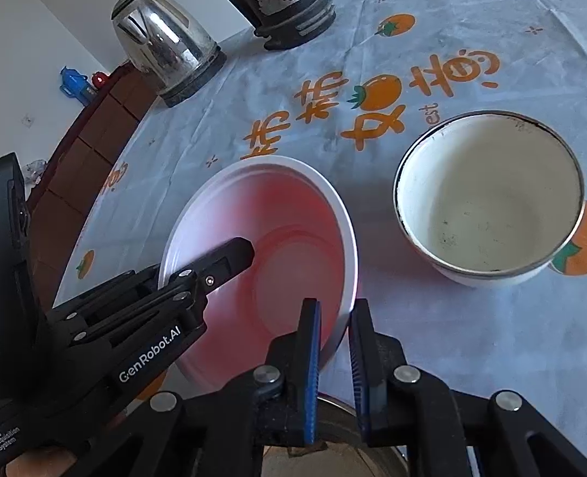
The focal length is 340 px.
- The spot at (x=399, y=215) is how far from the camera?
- ~167 millimeters
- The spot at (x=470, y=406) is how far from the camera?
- ~67 millimeters
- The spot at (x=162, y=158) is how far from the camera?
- ~492 millimeters
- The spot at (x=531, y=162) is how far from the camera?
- ~154 millimeters
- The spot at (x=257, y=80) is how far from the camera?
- ~449 millimeters
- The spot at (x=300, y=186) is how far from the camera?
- ~162 millimeters
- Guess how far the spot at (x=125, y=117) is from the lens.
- ~2072 millimeters
